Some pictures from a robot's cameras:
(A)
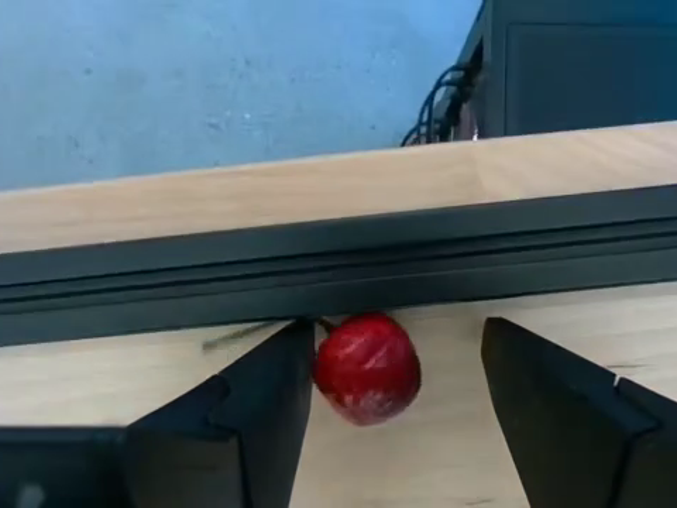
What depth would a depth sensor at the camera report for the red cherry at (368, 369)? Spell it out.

Four inches.

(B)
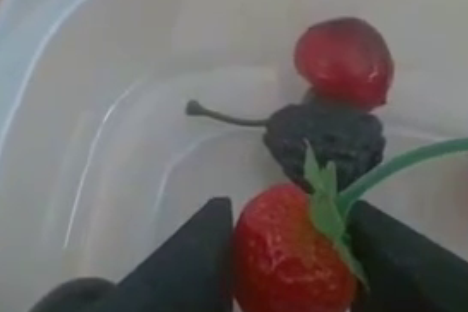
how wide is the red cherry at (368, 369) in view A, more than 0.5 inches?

Yes.

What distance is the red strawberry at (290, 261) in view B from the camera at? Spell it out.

Four inches.

